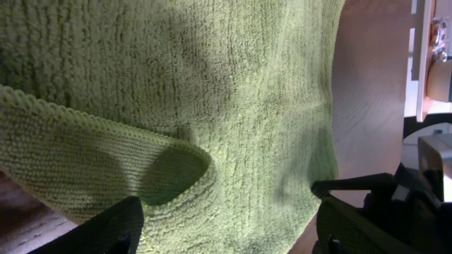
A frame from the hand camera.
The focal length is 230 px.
### With depth held fixed, what translation aligns the gripper with the cloth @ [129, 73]? Tell me briefly.
I'd say 4.7cm left and 4.7cm up.

### find the forward offset of the cloth from the fingertips along the gripper's axis
Tell me briefly.
4.1cm.

